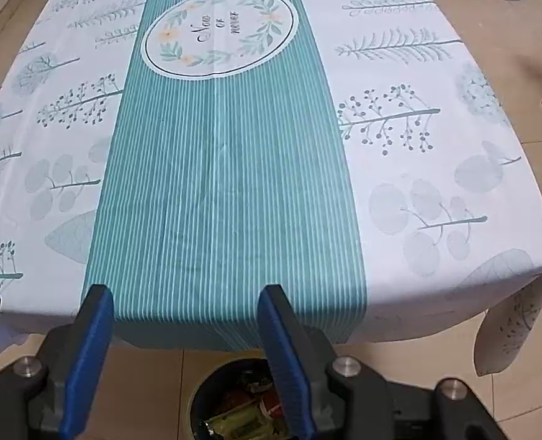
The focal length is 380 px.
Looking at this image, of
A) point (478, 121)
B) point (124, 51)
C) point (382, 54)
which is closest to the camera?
point (478, 121)

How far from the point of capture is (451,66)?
36.1 cm

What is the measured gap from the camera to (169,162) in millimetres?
343

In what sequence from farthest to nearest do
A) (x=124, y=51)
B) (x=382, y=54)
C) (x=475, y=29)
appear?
(x=475, y=29), (x=124, y=51), (x=382, y=54)

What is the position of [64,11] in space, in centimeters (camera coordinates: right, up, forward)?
(-35.9, 38.3, 53.8)

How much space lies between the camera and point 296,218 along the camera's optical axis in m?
0.303

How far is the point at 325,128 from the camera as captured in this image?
34.1 cm

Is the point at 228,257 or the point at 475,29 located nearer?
the point at 228,257

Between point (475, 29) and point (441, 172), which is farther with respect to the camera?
point (475, 29)

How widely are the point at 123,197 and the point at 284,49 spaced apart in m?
0.241

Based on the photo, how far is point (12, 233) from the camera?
0.327 m

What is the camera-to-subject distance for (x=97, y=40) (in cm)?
46.6

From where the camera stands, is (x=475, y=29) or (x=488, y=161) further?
(x=475, y=29)

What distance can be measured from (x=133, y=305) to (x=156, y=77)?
0.266 metres

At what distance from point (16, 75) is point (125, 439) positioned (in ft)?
2.854

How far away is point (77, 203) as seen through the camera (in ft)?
1.097

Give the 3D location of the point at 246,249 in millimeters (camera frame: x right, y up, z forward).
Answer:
(-19, -23, 296)

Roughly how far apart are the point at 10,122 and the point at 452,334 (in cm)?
100.7

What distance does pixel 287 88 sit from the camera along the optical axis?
36.9 centimetres

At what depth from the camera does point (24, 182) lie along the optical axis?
357 millimetres

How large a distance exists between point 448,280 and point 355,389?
0.223m

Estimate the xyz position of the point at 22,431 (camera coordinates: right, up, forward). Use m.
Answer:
(-0.043, -0.041, 0.051)

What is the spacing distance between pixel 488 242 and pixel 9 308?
0.427 meters
